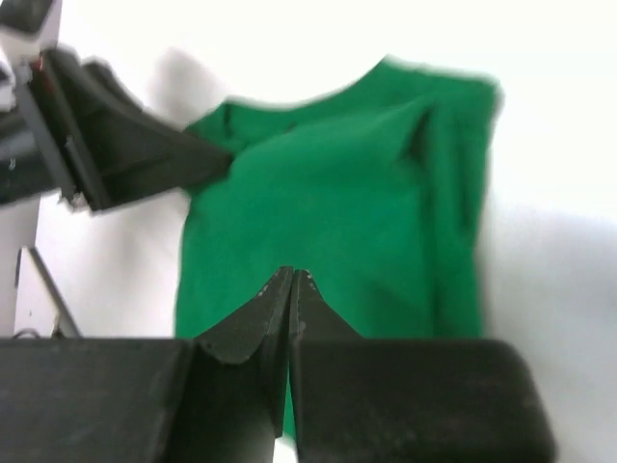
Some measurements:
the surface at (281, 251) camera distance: 0.23 m
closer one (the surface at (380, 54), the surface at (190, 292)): the surface at (380, 54)
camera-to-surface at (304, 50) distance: 0.24 m
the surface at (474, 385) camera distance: 0.03 m
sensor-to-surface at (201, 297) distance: 0.29 m
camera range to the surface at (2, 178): 0.25 m
